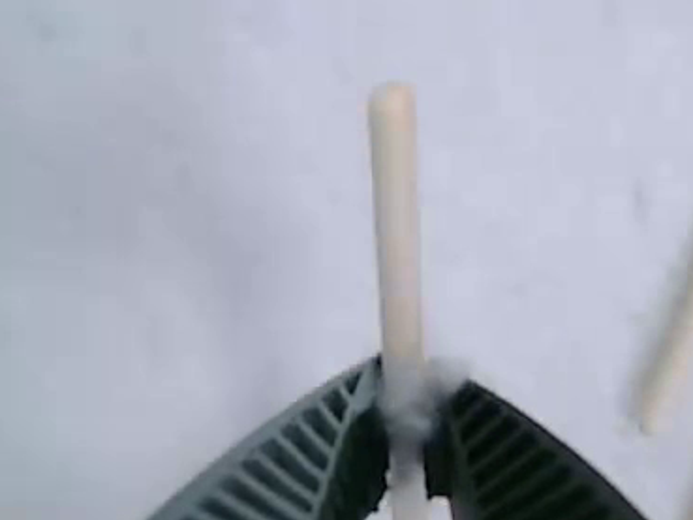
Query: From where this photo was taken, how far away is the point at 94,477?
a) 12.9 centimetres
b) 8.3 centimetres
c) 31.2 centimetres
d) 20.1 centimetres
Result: d
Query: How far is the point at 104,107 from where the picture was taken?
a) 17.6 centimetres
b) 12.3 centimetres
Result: a
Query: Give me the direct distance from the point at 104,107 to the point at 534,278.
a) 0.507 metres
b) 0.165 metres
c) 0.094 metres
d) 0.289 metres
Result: c
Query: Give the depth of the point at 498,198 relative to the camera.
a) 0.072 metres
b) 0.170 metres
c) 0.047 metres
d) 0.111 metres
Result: b
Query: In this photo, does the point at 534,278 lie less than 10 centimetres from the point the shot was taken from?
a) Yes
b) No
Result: b
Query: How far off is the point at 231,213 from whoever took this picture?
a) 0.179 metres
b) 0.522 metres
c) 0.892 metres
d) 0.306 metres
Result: a
